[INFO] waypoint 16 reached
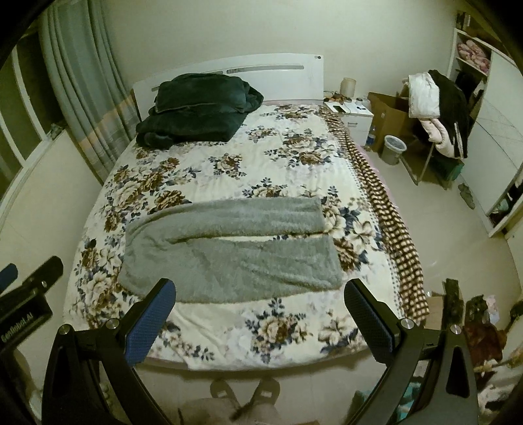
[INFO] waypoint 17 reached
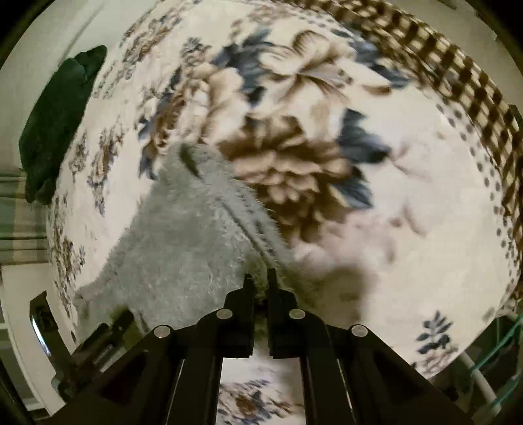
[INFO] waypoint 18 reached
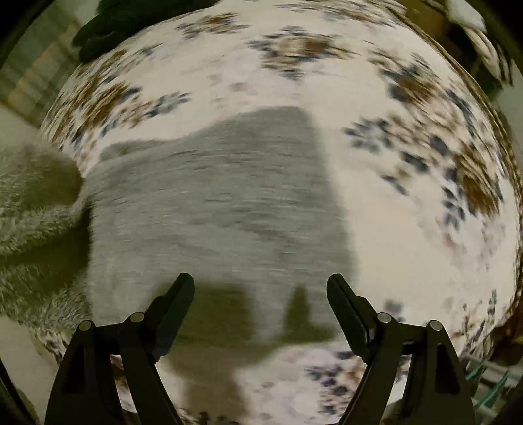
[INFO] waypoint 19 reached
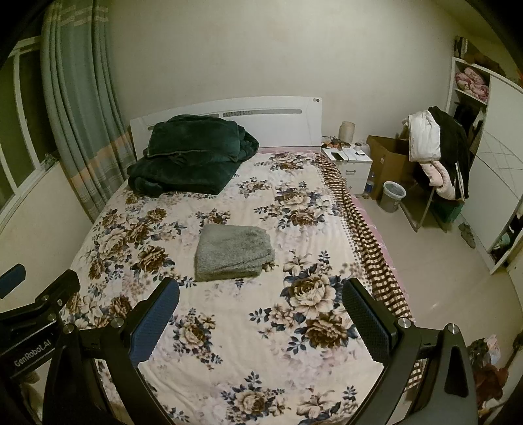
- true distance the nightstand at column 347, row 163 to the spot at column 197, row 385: 184.6 cm
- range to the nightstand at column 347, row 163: 162.6 cm
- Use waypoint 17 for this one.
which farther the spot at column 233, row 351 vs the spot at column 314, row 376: The spot at column 233, row 351
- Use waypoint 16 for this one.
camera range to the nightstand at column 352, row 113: 151.7 cm
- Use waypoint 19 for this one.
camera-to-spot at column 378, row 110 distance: 158.3 cm
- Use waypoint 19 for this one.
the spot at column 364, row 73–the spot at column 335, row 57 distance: 33.2 cm
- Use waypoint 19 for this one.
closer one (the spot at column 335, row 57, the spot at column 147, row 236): The spot at column 147, row 236
